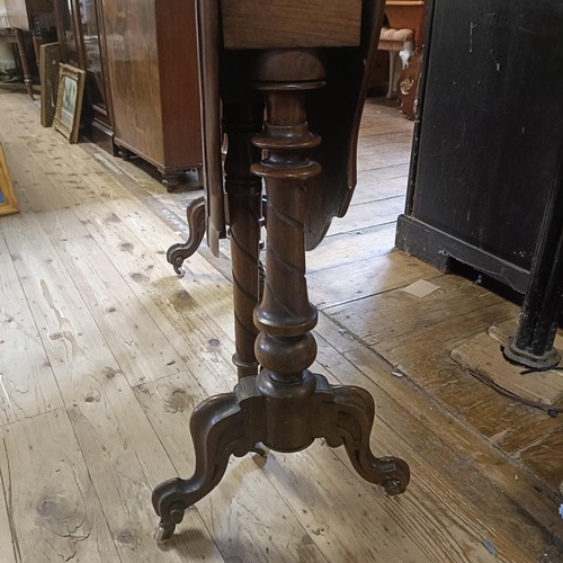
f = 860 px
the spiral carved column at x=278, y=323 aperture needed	0.1 meters.
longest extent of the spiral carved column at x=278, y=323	0.6 meters.
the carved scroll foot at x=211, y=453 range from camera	1.3 meters.
